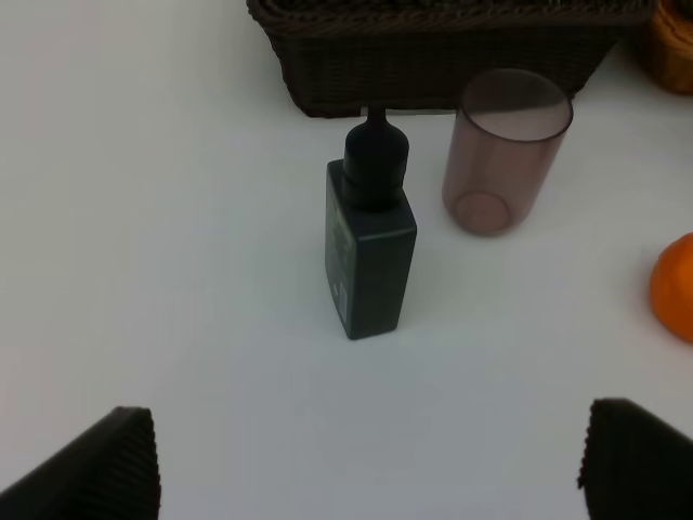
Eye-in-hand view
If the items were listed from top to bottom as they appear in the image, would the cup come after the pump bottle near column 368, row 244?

No

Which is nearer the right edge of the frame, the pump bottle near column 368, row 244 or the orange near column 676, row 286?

The orange

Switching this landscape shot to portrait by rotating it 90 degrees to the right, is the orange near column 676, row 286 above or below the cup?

Below

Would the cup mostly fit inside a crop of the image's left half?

No

